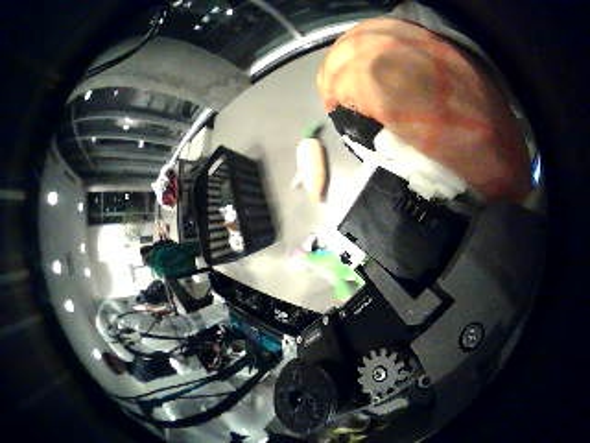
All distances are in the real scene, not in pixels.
point (316, 146) / point (246, 275) distance - 542 millimeters
point (225, 152) vs point (246, 275) nearer camera - Point (225, 152)
closer: point (174, 272) or point (238, 207) - Point (238, 207)
point (174, 272) to point (168, 251) straight line - 303 millimeters
